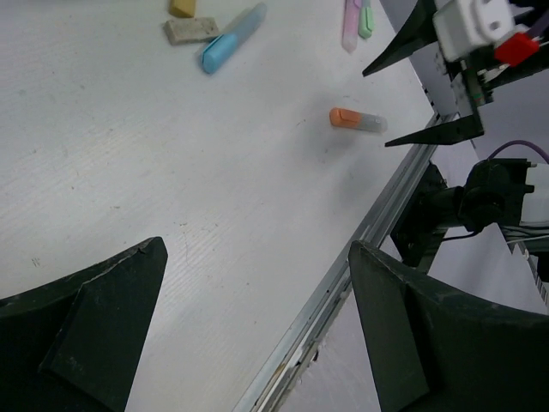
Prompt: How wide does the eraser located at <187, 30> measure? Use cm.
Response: 2.2 cm

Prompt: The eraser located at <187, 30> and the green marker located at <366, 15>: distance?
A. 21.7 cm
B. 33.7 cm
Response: B

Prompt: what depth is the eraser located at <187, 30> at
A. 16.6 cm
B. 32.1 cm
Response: B

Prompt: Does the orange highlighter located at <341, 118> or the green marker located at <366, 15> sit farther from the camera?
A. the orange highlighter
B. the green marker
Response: B

